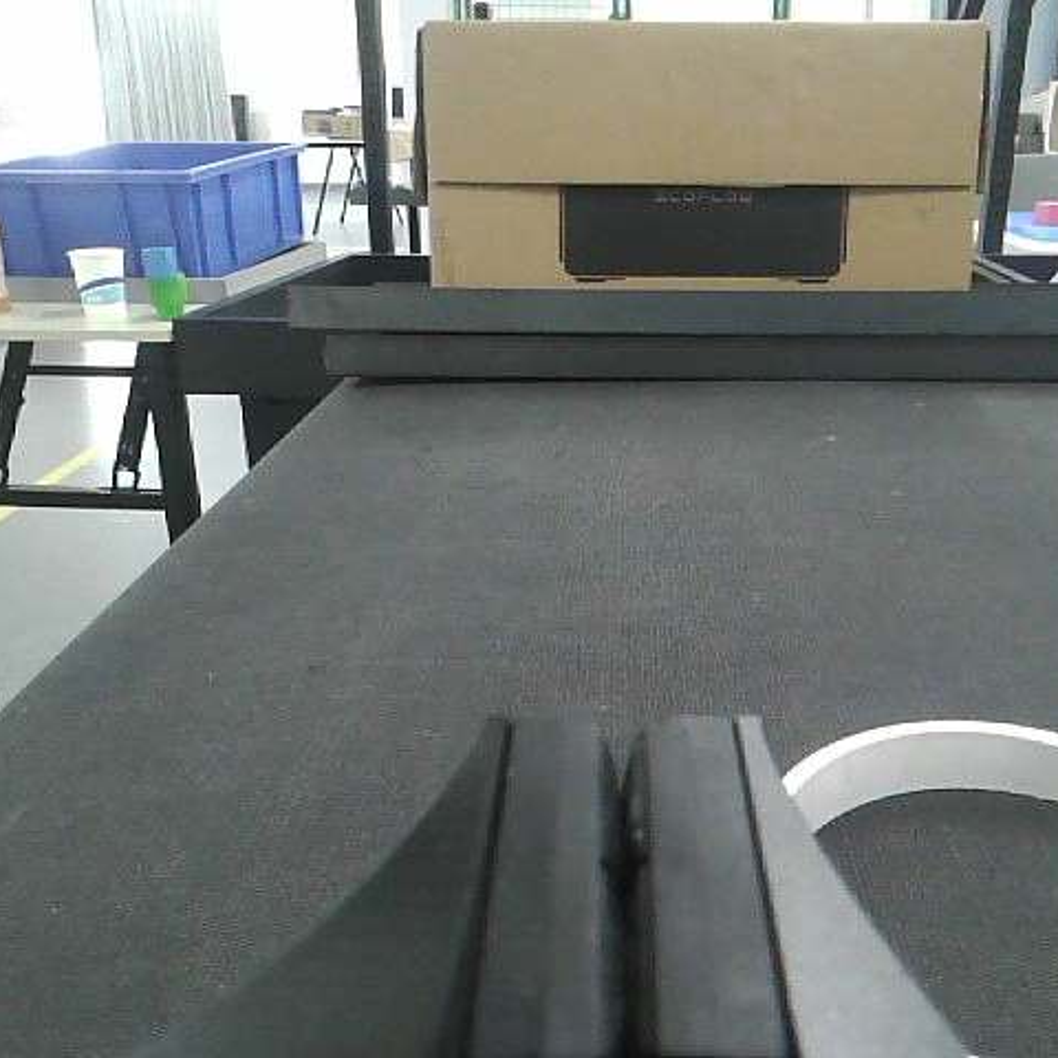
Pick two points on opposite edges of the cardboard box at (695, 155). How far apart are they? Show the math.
Real size ≈ 45.4 cm
Edges: (424, 155), (977, 155)
Size in pixels = 977 − 424 = 553 px
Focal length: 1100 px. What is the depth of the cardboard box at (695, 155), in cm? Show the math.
Distance = focal length × real size ÷ size in pixels = 1100 × 45.4 ÷ 553 = 90.3 cm
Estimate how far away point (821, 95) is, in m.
0.892
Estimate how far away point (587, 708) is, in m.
0.438
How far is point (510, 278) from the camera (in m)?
0.923
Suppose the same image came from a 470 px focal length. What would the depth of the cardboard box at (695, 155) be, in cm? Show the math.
Distance = focal length × real size ÷ size in pixels = 470 × 45.4 ÷ 553 = 38.6 cm
